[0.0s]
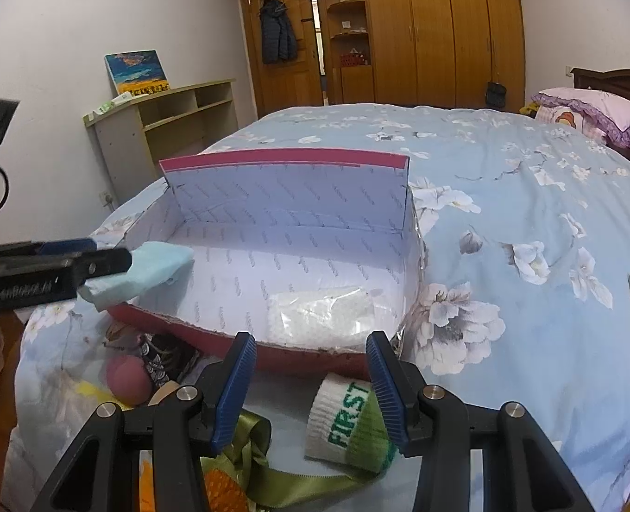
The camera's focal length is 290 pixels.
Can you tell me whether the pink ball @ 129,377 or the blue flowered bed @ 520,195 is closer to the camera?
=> Checking the pink ball @ 129,377 against the blue flowered bed @ 520,195, the one with less depth is the pink ball.
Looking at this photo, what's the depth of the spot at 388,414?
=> The camera's distance to the spot at 388,414 comes out to 7.7 cm.
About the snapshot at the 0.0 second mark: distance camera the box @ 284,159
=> From the lens, the box @ 284,159 is about 25.6 cm away.
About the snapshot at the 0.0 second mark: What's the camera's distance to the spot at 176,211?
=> The z-distance from the camera to the spot at 176,211 is 33.0 cm.
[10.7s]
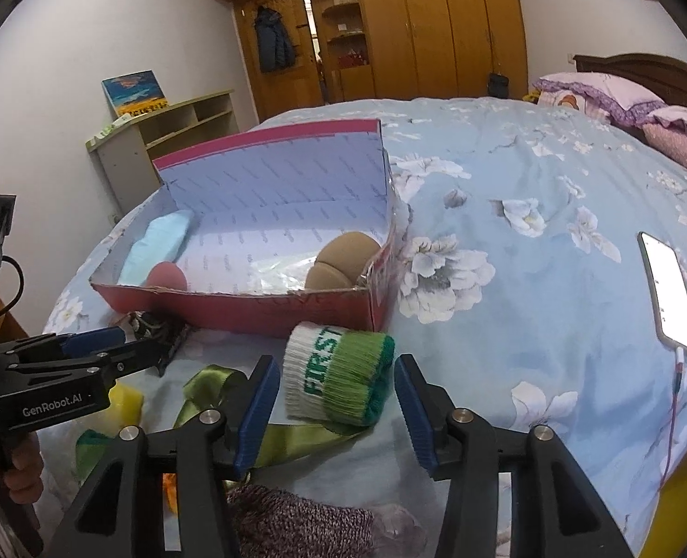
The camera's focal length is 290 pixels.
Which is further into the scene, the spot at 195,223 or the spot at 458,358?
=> Of the spot at 195,223 and the spot at 458,358, the one with the larger depth is the spot at 195,223.
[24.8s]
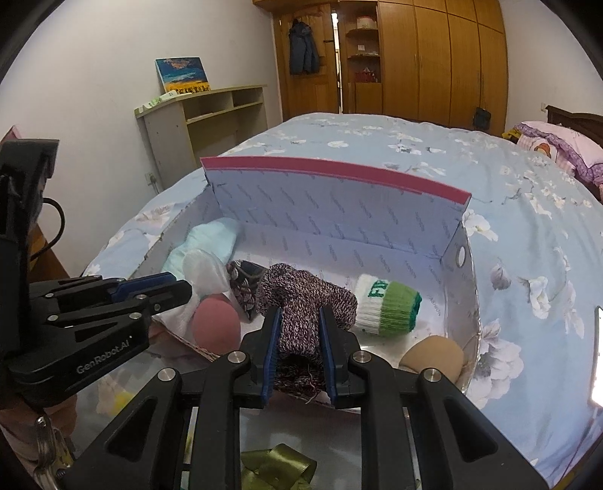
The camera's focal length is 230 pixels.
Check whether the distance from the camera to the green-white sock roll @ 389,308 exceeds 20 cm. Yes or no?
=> no
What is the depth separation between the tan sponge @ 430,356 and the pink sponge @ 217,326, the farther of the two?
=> The pink sponge @ 217,326 sits deeper in the scene than the tan sponge @ 430,356, by 4.8 cm.
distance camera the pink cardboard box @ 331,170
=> Looking through the camera, the pink cardboard box @ 331,170 is about 19.2 cm away.
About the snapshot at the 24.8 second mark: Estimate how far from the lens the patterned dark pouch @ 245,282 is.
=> The depth of the patterned dark pouch @ 245,282 is 17.8 cm.
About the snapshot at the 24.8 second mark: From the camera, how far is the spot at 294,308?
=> The depth of the spot at 294,308 is 11.5 cm.
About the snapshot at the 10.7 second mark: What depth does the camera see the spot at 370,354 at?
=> From the lens, the spot at 370,354 is about 13.6 cm away.
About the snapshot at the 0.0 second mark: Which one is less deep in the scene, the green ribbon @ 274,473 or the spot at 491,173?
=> Out of the green ribbon @ 274,473 and the spot at 491,173, closest to the camera is the green ribbon @ 274,473.
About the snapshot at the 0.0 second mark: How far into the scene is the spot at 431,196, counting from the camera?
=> The spot at 431,196 has a depth from the camera of 32.2 cm.
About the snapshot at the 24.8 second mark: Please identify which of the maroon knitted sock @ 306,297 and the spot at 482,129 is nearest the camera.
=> Between the maroon knitted sock @ 306,297 and the spot at 482,129, the one closer to the camera is the maroon knitted sock @ 306,297.
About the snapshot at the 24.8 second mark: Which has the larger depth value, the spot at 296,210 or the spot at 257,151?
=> Of the pair the spot at 296,210 and the spot at 257,151, the one farther out is the spot at 257,151.
